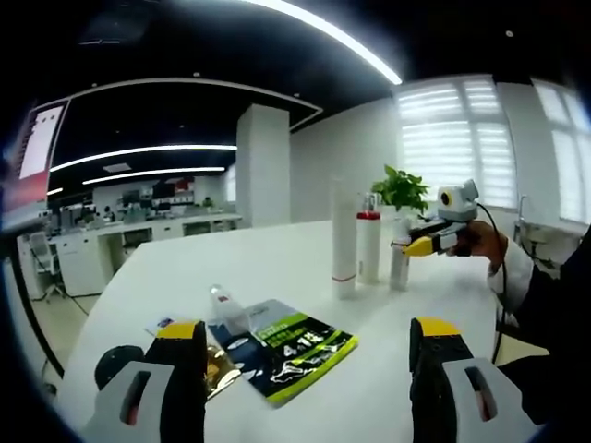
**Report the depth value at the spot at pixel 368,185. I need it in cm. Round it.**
274

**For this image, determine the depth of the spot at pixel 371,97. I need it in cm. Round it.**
245

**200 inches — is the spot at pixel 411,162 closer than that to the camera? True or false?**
true

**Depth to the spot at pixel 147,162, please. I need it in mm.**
3844

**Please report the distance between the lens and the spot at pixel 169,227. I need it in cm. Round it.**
189

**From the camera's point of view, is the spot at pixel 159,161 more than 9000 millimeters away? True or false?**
false

